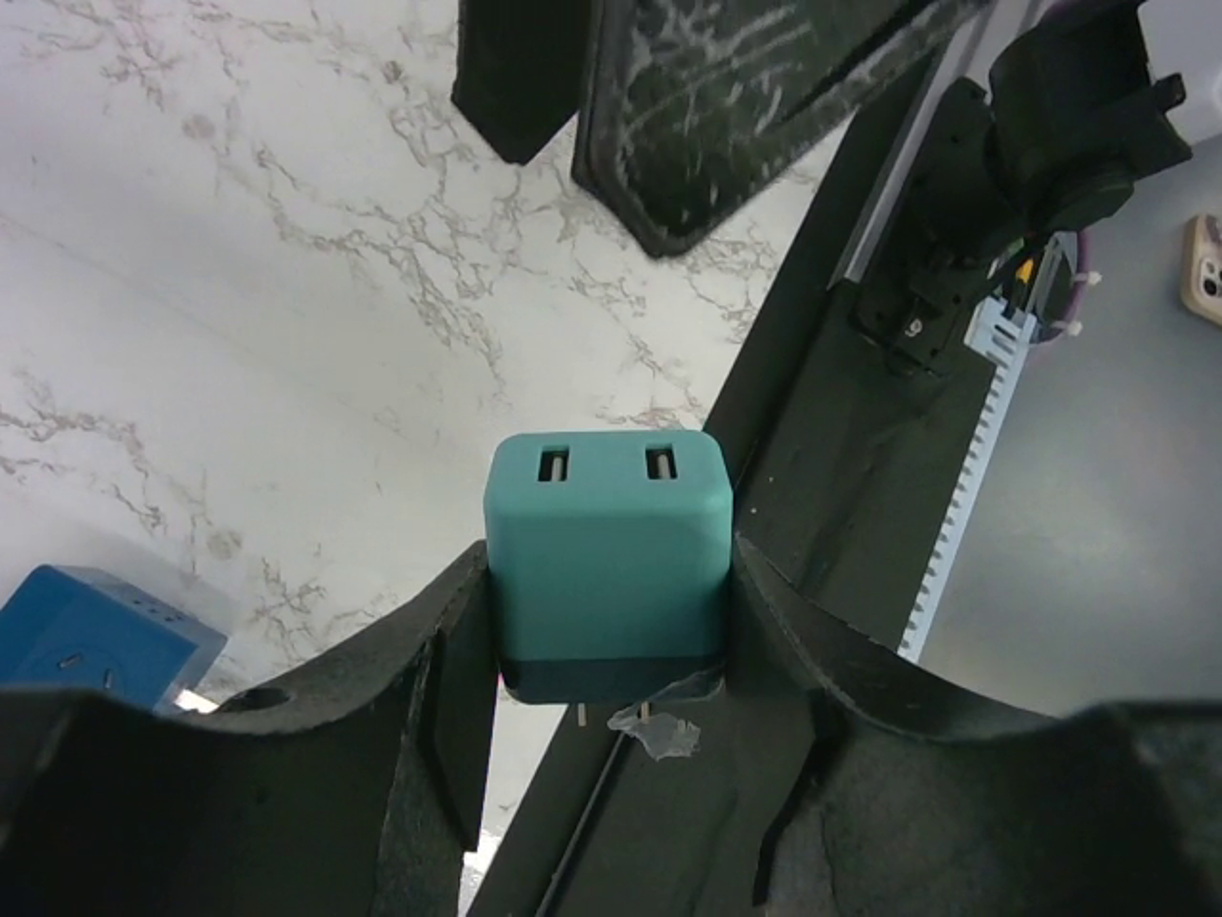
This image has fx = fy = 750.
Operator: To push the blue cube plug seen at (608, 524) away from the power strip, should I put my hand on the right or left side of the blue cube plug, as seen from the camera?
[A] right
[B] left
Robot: A
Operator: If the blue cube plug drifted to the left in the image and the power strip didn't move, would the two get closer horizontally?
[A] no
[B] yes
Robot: A
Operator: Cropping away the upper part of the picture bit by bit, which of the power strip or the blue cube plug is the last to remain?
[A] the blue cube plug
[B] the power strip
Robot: A
